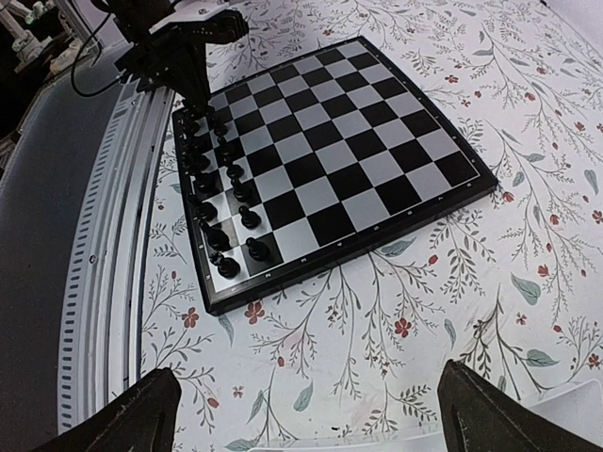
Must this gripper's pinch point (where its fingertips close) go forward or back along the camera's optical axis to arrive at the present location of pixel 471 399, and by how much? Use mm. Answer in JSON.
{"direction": "back", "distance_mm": 19}

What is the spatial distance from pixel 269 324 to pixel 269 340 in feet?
0.044

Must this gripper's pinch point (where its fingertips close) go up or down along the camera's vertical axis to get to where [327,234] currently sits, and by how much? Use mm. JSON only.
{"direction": "up", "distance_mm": 43}

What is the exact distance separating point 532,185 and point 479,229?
0.274ft

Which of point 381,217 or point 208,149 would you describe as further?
point 208,149

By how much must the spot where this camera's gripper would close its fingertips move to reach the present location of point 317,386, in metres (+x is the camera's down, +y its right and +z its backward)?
(0.073, 0.010, -0.132)

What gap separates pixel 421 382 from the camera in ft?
0.690

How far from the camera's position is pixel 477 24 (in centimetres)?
39.0

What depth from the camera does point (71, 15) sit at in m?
0.536

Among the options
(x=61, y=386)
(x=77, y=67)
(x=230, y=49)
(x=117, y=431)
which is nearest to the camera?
(x=117, y=431)

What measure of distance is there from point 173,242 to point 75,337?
0.547ft

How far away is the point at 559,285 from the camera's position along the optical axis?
21.3 centimetres

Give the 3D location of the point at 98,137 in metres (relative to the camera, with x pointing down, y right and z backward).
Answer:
(-0.142, -0.334, -0.439)

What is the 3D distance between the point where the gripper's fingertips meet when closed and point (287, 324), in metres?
0.163

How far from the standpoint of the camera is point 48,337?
0.955ft

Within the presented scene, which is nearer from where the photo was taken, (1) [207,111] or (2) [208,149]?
(2) [208,149]

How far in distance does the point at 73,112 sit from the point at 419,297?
686 mm

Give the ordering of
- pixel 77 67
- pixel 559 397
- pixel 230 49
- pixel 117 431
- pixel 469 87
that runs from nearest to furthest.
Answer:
pixel 117 431 < pixel 559 397 < pixel 469 87 < pixel 230 49 < pixel 77 67

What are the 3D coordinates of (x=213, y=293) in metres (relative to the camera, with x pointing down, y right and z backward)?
(0.059, -0.076, -0.261)

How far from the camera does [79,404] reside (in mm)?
247

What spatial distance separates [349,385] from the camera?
22.1 cm

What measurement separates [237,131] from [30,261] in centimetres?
36.7

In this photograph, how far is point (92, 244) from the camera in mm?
337

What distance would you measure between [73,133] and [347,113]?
1.622ft

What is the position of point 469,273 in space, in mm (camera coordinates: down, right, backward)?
(41, 138, -239)

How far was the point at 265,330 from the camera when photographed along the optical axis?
0.834 feet

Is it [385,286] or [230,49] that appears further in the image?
[230,49]
